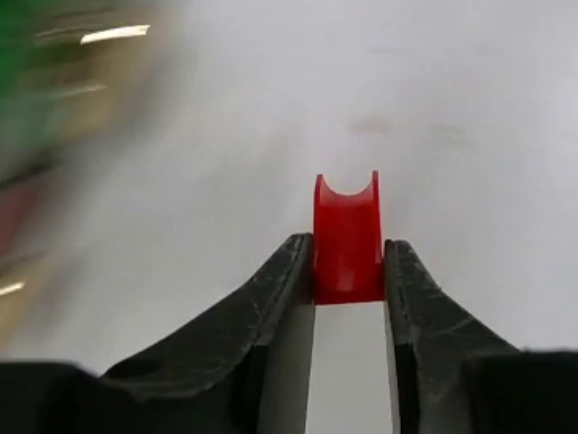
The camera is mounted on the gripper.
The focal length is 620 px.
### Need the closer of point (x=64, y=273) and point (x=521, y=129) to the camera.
point (x=521, y=129)

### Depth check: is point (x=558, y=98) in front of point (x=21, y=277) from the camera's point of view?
yes

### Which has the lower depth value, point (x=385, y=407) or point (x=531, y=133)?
point (x=531, y=133)

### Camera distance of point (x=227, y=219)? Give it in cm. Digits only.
22

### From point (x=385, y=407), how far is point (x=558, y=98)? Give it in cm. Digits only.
13

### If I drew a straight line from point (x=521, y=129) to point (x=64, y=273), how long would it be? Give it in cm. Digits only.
17

